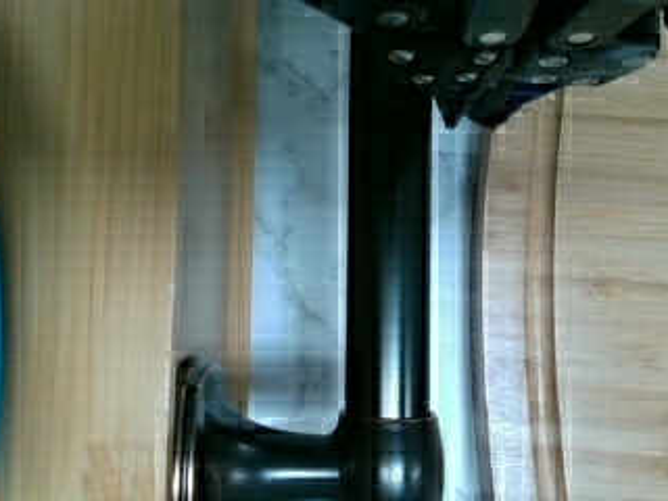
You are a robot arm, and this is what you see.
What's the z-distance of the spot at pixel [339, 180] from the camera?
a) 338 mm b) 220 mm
b)
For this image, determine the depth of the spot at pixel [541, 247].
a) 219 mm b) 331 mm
a)
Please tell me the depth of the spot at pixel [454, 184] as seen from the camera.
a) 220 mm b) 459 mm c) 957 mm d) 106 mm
a)
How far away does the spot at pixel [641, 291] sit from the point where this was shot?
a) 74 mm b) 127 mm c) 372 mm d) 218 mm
d)
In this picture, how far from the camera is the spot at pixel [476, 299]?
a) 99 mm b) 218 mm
b)
